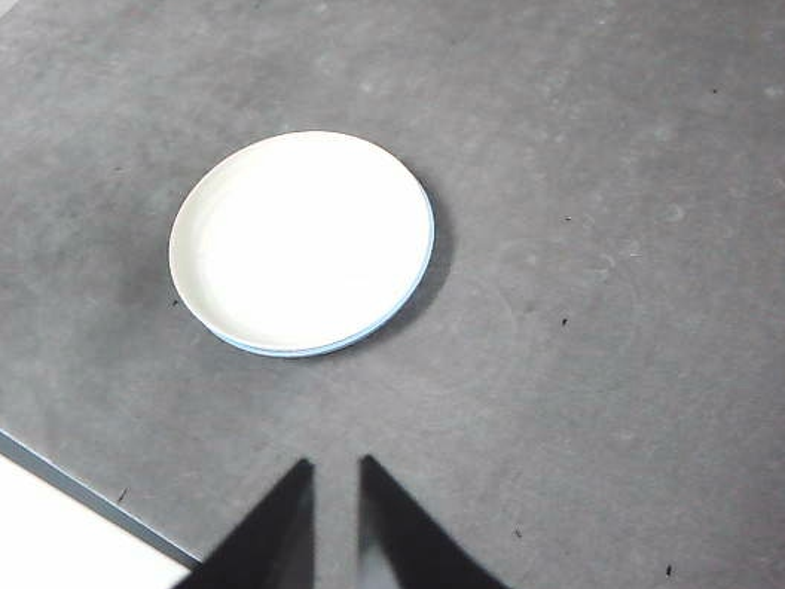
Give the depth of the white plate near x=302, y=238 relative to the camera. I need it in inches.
The white plate near x=302, y=238 sits about 20.9 in away.
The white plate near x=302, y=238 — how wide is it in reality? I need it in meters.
My estimate is 0.196 m.
